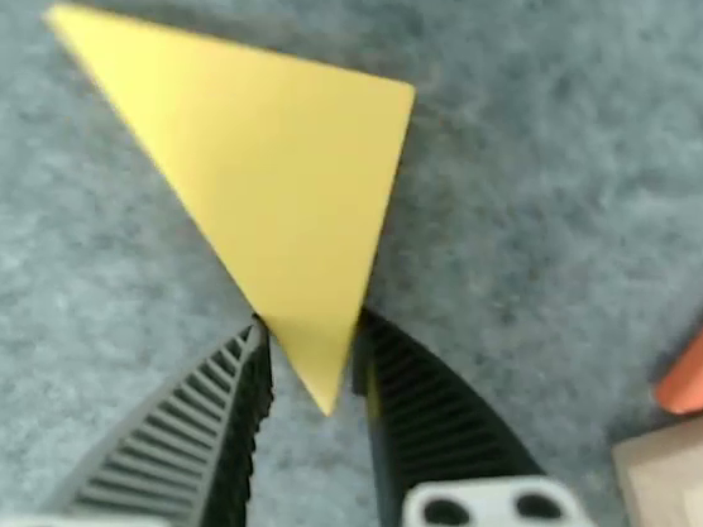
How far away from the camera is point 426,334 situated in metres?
0.136

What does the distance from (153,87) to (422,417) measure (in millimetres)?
82

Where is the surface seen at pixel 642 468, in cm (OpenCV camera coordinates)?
(6.7, 4.7, 13.3)

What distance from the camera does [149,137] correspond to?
11.6 cm

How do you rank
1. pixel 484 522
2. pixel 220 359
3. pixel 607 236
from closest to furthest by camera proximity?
pixel 484 522
pixel 220 359
pixel 607 236

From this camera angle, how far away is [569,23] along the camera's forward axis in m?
0.119

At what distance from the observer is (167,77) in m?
0.113

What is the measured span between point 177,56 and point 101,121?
0.97 inches

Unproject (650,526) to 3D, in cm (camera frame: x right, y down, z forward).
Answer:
(6.9, 6.1, 13.5)

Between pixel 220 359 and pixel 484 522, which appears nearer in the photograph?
pixel 484 522

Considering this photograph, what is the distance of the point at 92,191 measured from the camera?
0.127 metres

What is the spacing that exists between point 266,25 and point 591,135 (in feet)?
0.241

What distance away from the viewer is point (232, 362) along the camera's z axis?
4.21 inches

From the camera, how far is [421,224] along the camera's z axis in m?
0.130

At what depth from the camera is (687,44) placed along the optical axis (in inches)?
4.77

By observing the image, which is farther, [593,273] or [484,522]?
[593,273]

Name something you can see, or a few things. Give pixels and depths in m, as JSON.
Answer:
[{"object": "yellow triangle", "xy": [275, 154], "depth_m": 0.116}]

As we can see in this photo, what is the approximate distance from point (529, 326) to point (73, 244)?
0.351 ft
